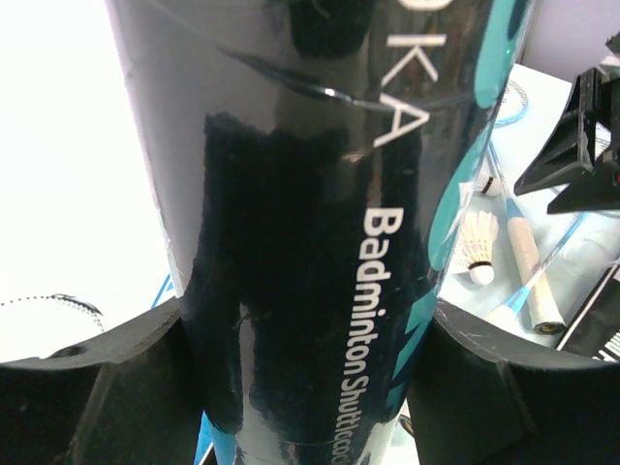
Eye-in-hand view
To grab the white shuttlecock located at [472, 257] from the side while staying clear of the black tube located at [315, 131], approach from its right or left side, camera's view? Right
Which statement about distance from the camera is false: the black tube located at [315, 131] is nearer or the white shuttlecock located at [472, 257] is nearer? The white shuttlecock is nearer
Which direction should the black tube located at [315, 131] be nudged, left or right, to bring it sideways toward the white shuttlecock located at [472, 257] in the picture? Right
